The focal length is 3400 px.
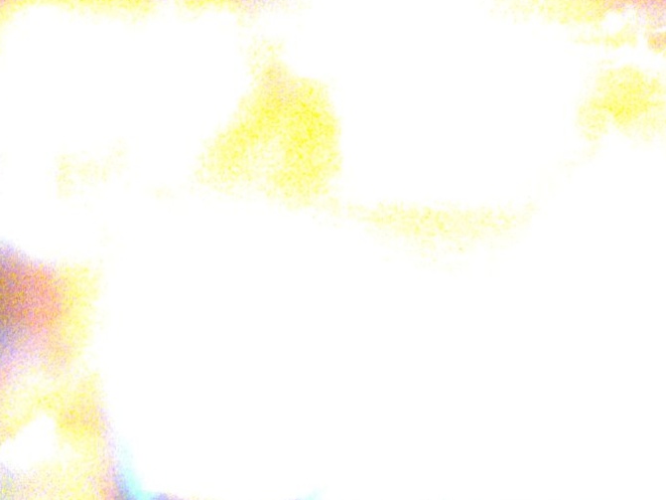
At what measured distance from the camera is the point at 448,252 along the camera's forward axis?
8.28 metres

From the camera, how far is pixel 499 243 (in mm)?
8268

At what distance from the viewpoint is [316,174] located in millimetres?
8306

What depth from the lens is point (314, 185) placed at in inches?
326
